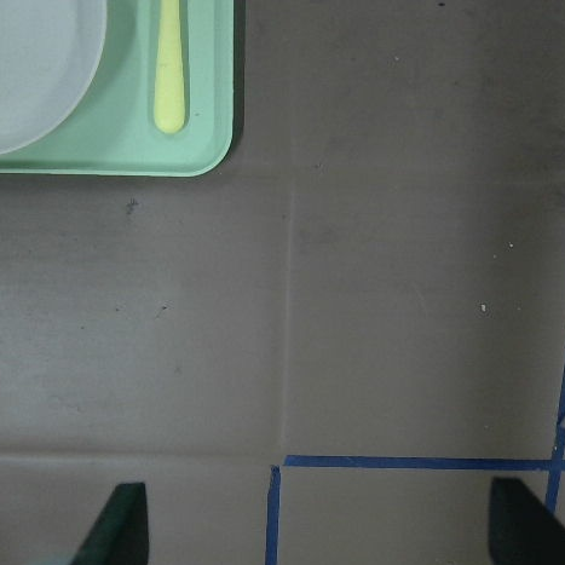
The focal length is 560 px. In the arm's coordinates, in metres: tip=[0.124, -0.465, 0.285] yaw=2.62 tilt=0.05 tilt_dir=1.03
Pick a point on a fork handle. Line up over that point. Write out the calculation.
Fork handle: pixel (171, 61)
Spot straight below the gripper: (290, 313)
Gap right in the image ≈ -0.084 m
Gap up in the image ≈ 0.189 m
Image right, in the arm's axes = (cos(yaw), sin(yaw)) = (cos(2.62), sin(2.62)) = (-0.867, 0.498)
Image up, in the arm's axes = (-sin(yaw), cos(yaw)) = (-0.498, -0.867)
Move = gap right × image right + gap up × image up = -0.084 × (-0.867, 0.498) + 0.189 × (-0.498, -0.867) = (-0.021, -0.206) m
New position = tip + move = (0.124, -0.465) + (-0.021, -0.206) = (0.103, -0.671) m
Length of the move = √((-0.021)² + (-0.206)²) = 0.207 m
Lined up before the move (within 0.02 m)? 0.207 ≥ 0.02, so no
